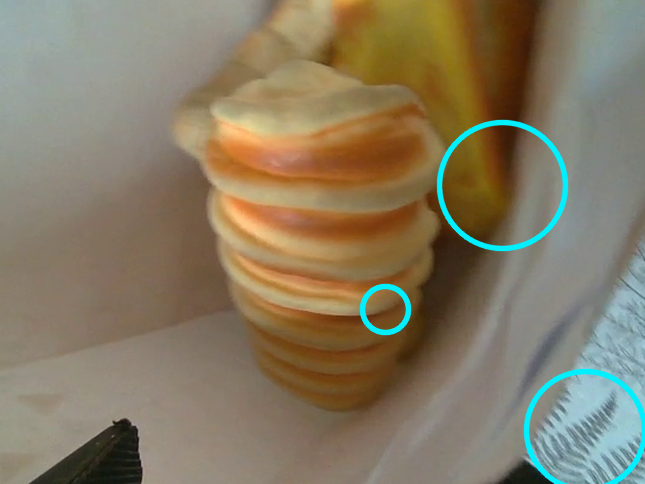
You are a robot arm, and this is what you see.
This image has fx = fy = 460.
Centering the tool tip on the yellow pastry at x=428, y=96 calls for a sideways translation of 3.4cm right.
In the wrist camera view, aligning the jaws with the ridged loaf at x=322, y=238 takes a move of 0.8cm right and 3.8cm up.
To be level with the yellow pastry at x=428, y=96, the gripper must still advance 4.5cm.
